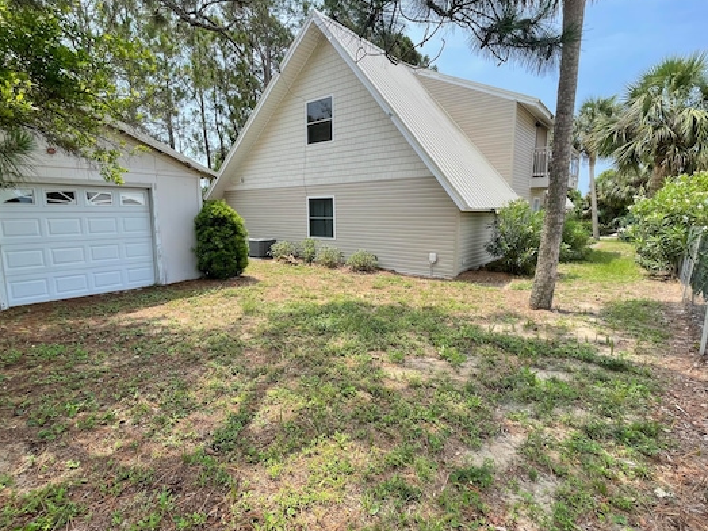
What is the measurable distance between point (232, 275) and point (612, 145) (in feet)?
42.5

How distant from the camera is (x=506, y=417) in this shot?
309cm

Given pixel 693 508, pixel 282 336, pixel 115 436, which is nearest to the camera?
pixel 693 508

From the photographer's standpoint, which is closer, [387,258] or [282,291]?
[282,291]

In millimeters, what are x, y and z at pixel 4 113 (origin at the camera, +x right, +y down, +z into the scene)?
(-3971, -1730, 3892)

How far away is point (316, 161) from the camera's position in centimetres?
1124

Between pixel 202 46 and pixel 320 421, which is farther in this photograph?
pixel 202 46

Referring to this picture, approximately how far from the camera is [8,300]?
6.13m

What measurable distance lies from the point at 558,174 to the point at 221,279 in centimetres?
741

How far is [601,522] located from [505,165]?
11409 mm

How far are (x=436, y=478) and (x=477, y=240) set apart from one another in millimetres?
8474

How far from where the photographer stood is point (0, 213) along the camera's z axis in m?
5.92

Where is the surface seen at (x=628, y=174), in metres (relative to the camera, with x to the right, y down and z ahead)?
(9.42, -3.15, 12.41)

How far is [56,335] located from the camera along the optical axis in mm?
4938

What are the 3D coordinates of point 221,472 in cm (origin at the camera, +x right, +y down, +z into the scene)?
(-90, 139, 238)

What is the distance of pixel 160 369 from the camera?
12.8ft

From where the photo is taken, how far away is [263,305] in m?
6.55

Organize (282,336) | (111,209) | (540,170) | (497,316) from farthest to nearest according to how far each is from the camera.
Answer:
(540,170)
(111,209)
(497,316)
(282,336)

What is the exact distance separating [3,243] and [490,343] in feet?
26.6

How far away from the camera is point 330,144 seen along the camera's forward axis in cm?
1074

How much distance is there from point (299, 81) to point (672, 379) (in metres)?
11.4

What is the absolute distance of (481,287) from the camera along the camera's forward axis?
8.14 m

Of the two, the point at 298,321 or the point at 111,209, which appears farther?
the point at 111,209
